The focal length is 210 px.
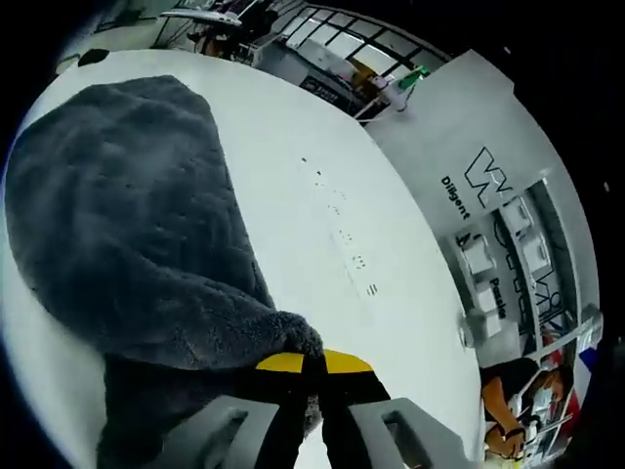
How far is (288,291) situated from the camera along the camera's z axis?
189 mm

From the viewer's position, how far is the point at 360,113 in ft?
6.397

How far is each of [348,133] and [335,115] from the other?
0.400 feet

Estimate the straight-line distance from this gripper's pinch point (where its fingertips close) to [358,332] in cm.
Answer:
11.0

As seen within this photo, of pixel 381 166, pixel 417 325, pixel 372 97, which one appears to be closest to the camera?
pixel 417 325

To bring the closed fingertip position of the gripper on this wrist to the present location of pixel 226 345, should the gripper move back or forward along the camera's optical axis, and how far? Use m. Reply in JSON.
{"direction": "back", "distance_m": 0.036}

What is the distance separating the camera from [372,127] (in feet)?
6.999

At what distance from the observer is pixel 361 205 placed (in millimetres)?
378

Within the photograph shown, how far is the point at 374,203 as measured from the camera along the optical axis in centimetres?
42.6

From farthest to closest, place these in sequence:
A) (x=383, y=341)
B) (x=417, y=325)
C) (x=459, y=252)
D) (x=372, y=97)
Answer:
(x=372, y=97) → (x=459, y=252) → (x=417, y=325) → (x=383, y=341)

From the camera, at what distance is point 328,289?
223mm

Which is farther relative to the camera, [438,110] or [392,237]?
[438,110]

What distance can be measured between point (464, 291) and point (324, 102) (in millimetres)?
2236

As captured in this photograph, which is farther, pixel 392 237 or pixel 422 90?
pixel 422 90

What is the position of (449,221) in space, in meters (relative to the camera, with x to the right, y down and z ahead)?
(1.528, -0.340, 1.938)

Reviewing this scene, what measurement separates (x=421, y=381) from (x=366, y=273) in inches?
8.48

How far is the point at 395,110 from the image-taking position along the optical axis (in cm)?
189.3

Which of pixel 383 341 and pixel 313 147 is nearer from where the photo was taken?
pixel 383 341

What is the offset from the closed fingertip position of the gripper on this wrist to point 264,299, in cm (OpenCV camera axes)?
(-4.9, -1.9, 2.2)

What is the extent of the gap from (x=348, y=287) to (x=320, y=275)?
0.142ft

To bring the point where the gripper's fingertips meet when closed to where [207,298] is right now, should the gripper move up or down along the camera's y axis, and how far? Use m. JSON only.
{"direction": "up", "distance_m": 0.029}

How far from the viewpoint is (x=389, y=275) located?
0.327 m

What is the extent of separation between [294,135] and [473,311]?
0.740 metres

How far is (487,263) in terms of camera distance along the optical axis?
4.521 ft

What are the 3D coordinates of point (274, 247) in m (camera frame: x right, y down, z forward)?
(-0.039, -0.004, 0.202)

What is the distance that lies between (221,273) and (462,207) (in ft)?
8.023

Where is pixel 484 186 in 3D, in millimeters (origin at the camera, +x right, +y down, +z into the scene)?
(1856, -710, 1576)
